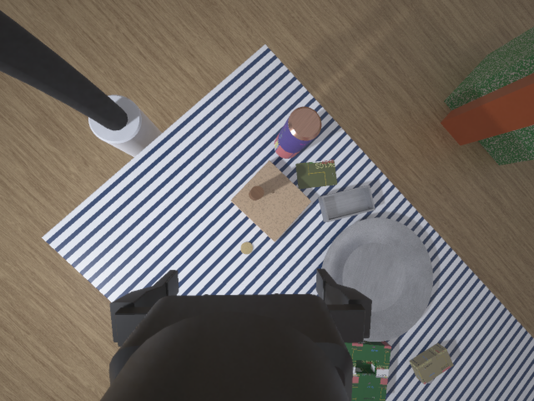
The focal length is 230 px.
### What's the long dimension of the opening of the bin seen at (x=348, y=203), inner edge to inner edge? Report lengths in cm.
10

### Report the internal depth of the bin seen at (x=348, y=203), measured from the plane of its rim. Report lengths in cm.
2

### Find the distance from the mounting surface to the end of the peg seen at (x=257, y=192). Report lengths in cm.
5

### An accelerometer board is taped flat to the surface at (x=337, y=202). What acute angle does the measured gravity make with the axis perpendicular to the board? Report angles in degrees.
0

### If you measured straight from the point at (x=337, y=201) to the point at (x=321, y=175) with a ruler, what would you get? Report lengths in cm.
7

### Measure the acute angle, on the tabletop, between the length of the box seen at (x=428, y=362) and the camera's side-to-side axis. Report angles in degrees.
25

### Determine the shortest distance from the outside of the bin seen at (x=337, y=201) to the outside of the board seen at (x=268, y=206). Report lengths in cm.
2

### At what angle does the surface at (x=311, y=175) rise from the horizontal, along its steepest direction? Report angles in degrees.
0

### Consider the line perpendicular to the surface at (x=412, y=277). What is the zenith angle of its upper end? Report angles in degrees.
17

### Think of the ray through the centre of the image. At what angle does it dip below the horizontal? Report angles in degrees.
81

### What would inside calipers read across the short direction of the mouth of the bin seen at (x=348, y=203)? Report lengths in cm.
5

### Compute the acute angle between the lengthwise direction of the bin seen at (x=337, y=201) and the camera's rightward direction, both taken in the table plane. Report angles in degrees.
13

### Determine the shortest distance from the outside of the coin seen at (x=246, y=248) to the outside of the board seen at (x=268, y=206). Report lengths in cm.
3

